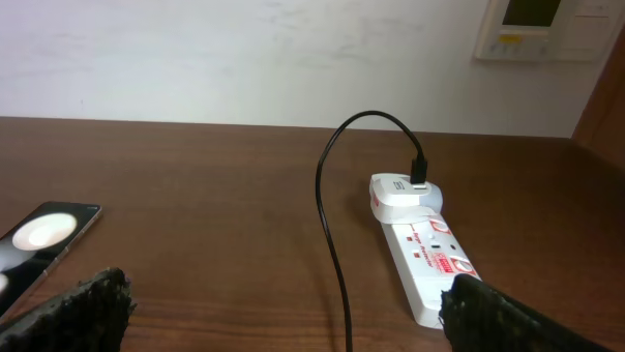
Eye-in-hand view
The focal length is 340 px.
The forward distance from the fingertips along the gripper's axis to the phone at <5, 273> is 0.157 m.
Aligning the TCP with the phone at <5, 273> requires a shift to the left.
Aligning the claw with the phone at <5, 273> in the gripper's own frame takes 0.257 m to the left and 0.141 m down.
